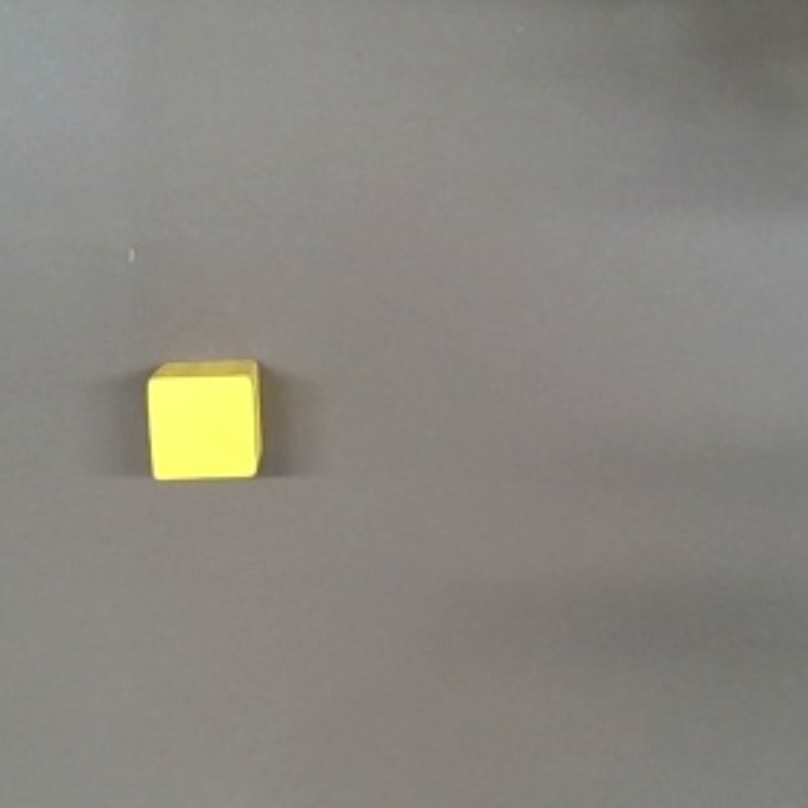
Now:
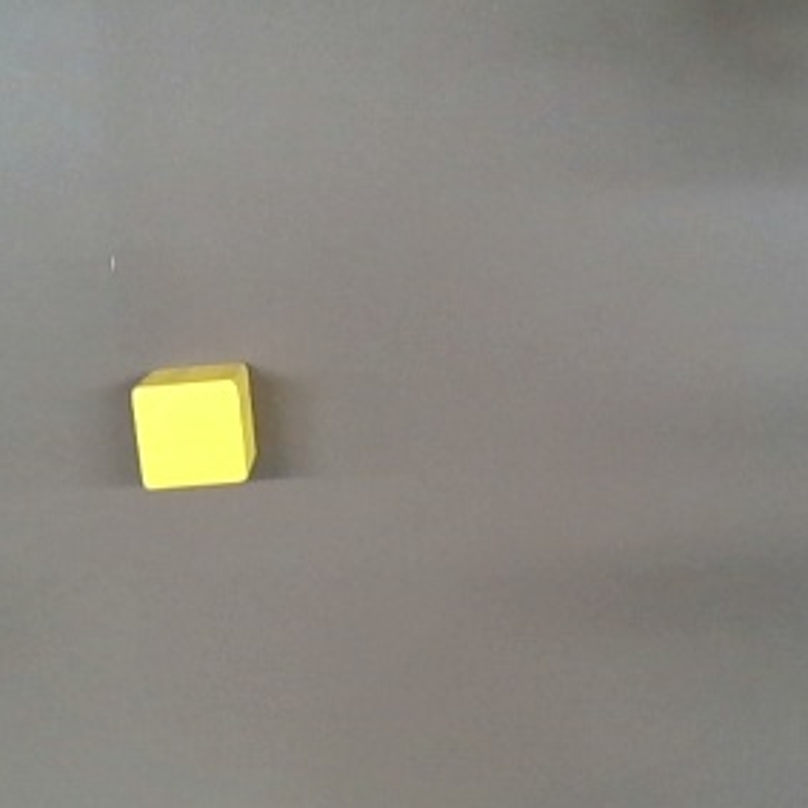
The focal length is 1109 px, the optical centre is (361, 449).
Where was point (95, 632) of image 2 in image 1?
[90, 621]
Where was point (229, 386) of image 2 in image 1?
[244, 382]
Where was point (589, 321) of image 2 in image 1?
[593, 337]
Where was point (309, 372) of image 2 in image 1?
[319, 373]
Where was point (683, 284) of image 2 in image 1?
[685, 306]
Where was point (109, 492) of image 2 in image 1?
[117, 481]
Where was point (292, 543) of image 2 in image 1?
[292, 541]
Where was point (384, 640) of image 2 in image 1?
[376, 641]
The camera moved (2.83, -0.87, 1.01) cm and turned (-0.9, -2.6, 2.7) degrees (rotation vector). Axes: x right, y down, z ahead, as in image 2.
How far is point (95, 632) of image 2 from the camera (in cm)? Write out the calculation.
In image 1: (90, 621)
Lens distortion: small
Corrected for the turn = (90, 621) rotated by (0.9, 2.6, -2.7) degrees = (151, 613)
Shift in x = 151 - 95 = 56 px
Pixels from centre = 151 - 361 = -210 px
Depth = (focal length × move right - pixels from centre × move ahead) / shift = (1109 × 2.83 - (-210) × 1.01) / 56 = (3138.47 - (-212.1)) / 56 = 3350.57 / 56 = 59.8 cm
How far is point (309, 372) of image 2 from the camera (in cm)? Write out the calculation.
In image 1: (319, 373)
Lens distortion: small
Corrected for the turn = (319, 373) rotated by (0.9, 2.6, -2.7) degrees = (365, 356)
Shift in x = 365 - 309 = 56 px
Pixels from centre = 365 - 361 = 4 px
Depth = (focal length × move right - pixels from centre × move ahead) / shift = (1109 × 2.83 - 4 × 1.01) / 56 = (3138.47 - 4.04) / 56 = 3134.43 / 56 = 56.0 cm
